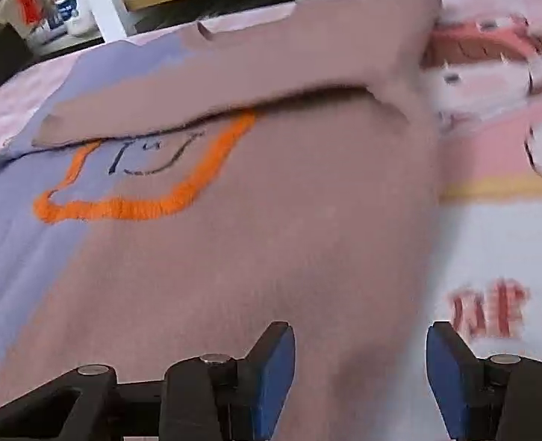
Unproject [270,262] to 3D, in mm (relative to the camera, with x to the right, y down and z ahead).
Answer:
(0, 17, 225)

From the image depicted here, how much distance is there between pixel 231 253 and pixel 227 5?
0.48 meters

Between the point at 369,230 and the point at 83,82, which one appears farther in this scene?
the point at 83,82

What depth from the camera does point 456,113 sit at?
290 mm

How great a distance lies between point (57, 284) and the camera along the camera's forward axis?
0.883 feet

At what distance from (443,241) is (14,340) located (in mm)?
203

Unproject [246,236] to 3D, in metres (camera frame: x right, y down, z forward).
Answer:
(-0.011, 0.007, 0.249)

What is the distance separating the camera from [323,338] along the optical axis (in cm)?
19.5

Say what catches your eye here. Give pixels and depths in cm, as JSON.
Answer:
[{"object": "chest", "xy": [136, 198], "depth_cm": 30.6}, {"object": "cloth", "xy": [275, 240], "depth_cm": 23.8}]

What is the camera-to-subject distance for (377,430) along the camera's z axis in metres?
0.17

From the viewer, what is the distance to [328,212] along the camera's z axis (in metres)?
0.24

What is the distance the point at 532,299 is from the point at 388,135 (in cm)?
12.5

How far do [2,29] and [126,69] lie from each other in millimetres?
397

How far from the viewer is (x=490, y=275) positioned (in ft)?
0.65

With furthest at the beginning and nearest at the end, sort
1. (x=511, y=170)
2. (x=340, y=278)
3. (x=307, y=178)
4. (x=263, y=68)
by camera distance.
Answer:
(x=263, y=68) → (x=307, y=178) → (x=511, y=170) → (x=340, y=278)

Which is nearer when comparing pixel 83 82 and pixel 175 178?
pixel 175 178

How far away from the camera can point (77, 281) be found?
0.870 ft

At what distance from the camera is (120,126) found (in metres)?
0.40
